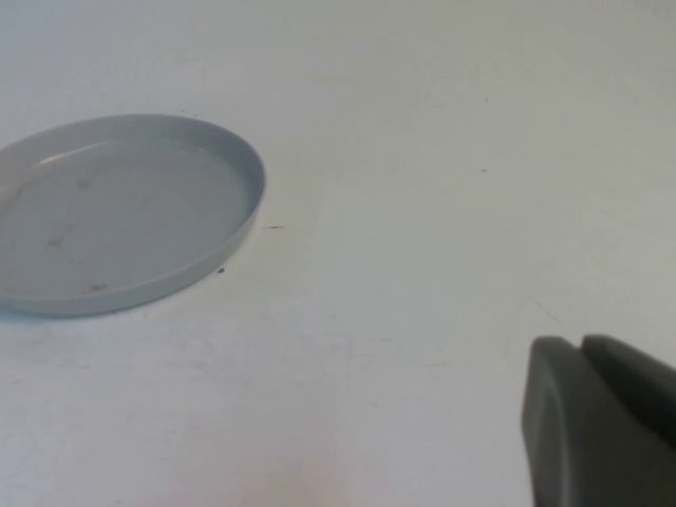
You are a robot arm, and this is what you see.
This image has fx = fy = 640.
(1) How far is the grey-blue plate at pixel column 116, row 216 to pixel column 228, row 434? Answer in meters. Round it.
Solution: 0.18 m
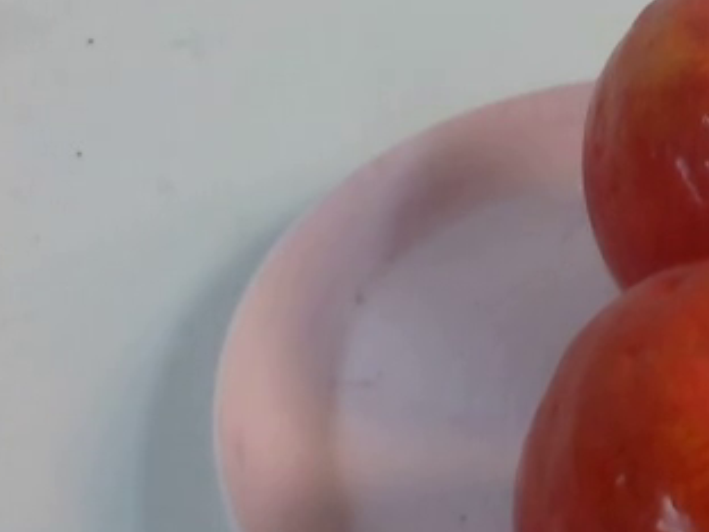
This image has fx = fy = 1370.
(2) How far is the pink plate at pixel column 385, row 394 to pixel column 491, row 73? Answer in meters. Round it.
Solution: 0.12 m
